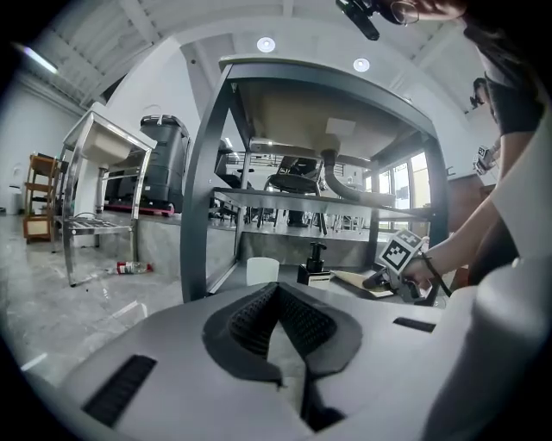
From the camera's viewpoint, the closer of point (272,144) and point (370,283) is point (370,283).
Measured from the camera, the cup near (263,271) is 29.1 cm away.
Between point (169,248) and point (297,102), the nearer to the camera turns out to be point (297,102).
From the lens, point (166,254) is about 56.6 cm away.
The camera depth at point (354,241) is 57.9 cm.
The straight-line distance between point (354,241) and the cup near (263,271) is 50.6 cm.
Point (189,231) has a depth from the camera of 19.3 cm.
